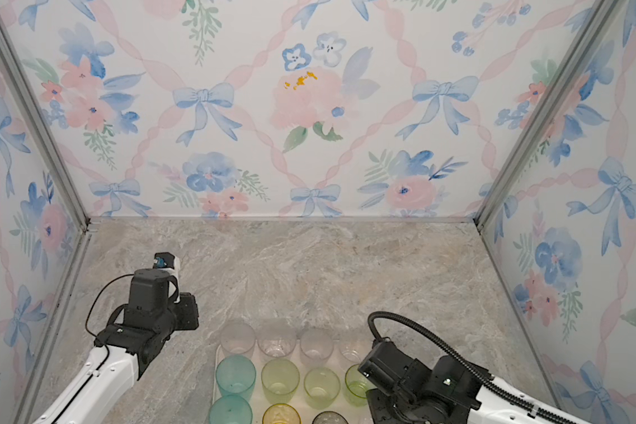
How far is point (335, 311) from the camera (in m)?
1.050
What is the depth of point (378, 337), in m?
0.714
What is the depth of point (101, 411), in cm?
51.5
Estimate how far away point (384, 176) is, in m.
1.178
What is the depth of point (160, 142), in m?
1.090
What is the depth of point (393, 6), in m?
0.850
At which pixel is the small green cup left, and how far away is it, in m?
(321, 387), 0.905 m
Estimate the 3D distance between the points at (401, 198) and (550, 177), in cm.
36.3
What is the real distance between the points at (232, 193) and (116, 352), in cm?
72.2
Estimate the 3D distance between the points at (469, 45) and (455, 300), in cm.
59.6
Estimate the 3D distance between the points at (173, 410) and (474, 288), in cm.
81.0
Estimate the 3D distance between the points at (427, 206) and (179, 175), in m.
0.742
